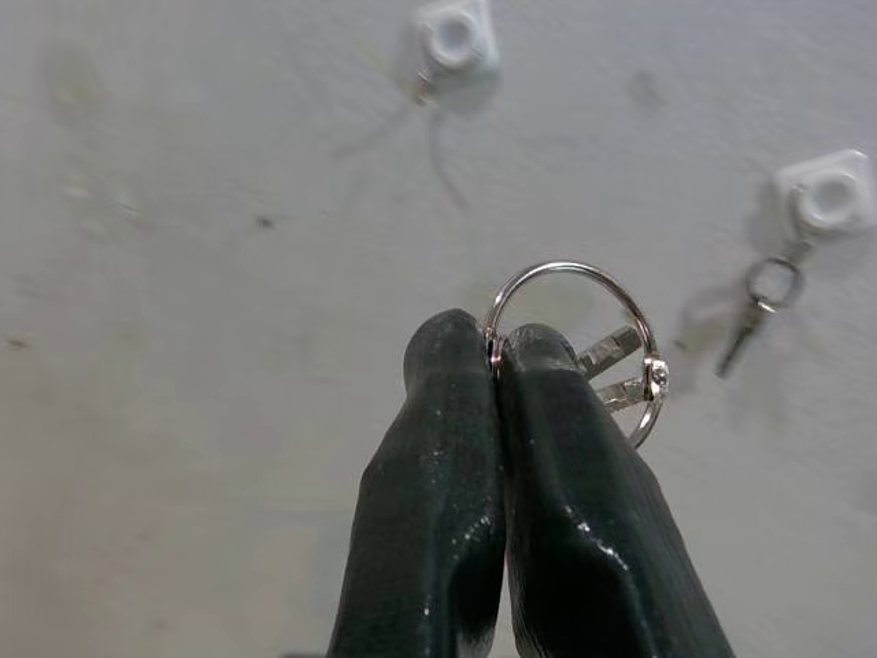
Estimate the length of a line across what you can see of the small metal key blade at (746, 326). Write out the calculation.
Actual size ≈ 4.3 cm
Edge pixels: (719, 362), (765, 302)
Size in the image = √((765 − 719)² + (362 − 302)²) = 76 px
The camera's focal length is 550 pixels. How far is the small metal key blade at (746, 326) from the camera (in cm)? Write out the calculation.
Depth = focal length × actual size ÷ size in the image = 550 × 4.3 ÷ 76 = 31.1 cm
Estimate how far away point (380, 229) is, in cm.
37.0
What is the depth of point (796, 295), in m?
0.316
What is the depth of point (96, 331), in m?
0.444
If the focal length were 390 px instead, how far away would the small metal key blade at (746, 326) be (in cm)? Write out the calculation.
Depth = focal length × actual size ÷ size in the image = 390 × 4.3 ÷ 76 = 22.1 cm
